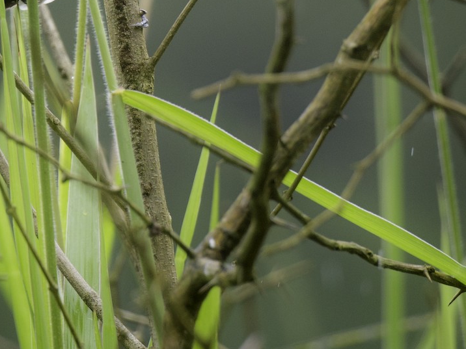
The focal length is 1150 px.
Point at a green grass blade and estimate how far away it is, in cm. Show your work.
Position in the image: (194, 201)
Edges: (178, 276), (219, 95)
Apparent size = sqrt((219 - 178)^2 + (276 - 95)^2) = 186 px
True size ≈ 8.4 cm
Depth = focal length * true size / apparent size = 1150 * 8.4 / 186 = 51.9 cm
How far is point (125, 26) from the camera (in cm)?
53.3
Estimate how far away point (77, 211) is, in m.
0.538
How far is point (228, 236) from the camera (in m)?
0.429
